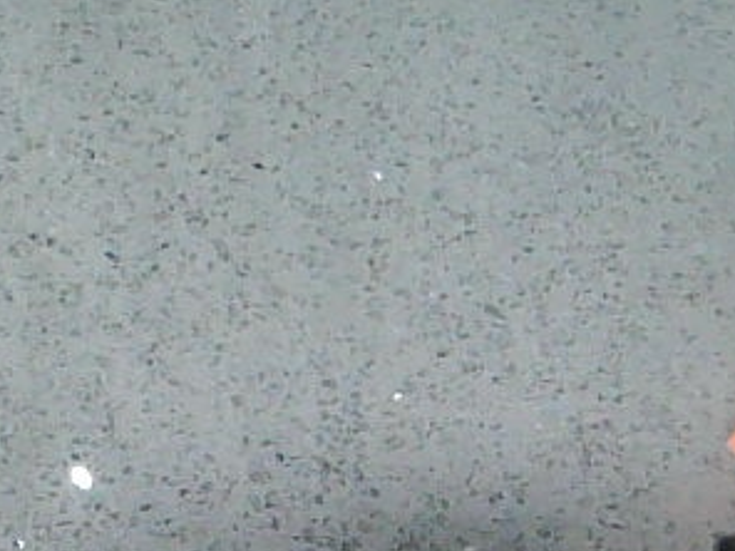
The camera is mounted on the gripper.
Input: Estimate how far from the lens point (661,428) is. Measure in millimetres. Roughly is fine.
Output: Roughly 324 mm.
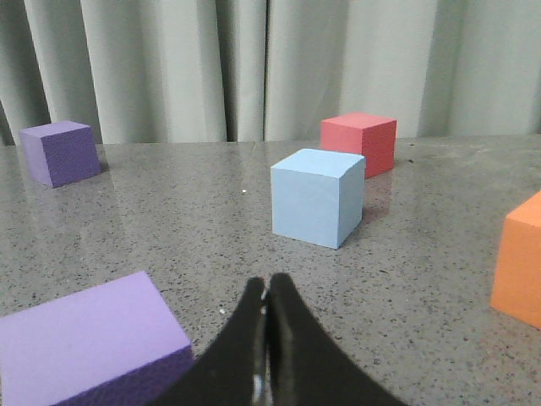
Input: Estimate how far from the lens point (395,13) is. Measure in millimetres. Roughly is fine.
Output: Roughly 567 mm.
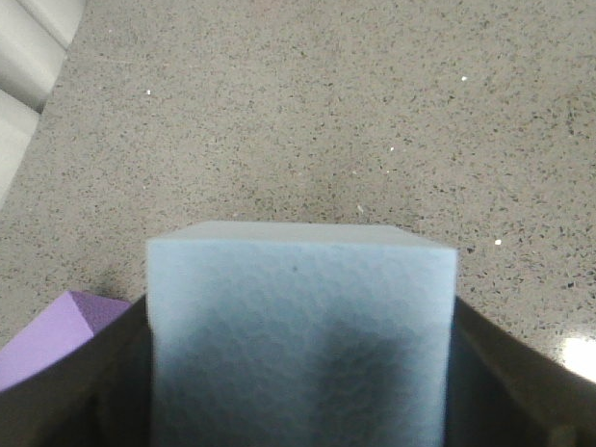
Input: Estimate how far from the lens point (556,173) is. Measure in millimetres. Roughly is fine.
Output: Roughly 266 mm.
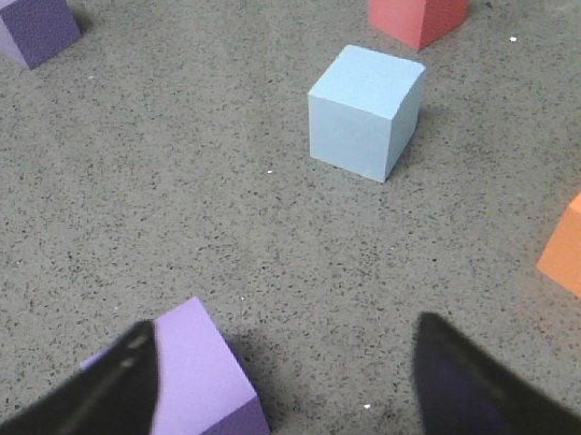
Input: Estimate how far from the lens point (193,294) is. Measure in millimetres. Roughly is fine.
Output: Roughly 332 mm.
